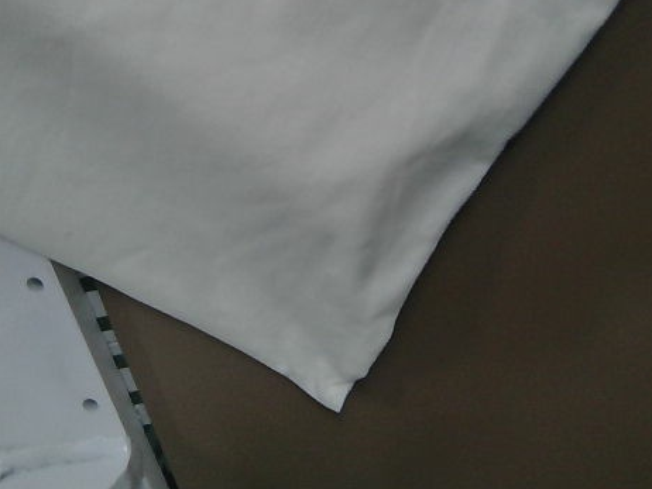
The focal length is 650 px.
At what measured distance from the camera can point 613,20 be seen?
0.620ft

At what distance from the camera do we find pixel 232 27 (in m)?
0.185

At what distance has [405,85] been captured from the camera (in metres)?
0.188

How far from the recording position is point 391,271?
214 millimetres

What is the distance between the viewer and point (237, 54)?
187mm

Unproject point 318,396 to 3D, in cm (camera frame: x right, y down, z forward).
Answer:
(-0.3, 5.4, 23.6)

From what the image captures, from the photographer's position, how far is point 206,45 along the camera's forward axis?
0.186 m

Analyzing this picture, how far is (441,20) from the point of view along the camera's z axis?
0.605 ft

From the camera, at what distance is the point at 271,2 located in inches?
7.14

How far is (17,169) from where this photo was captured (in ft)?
0.680

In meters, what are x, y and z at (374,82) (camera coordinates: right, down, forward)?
(0.014, -0.047, 0.190)
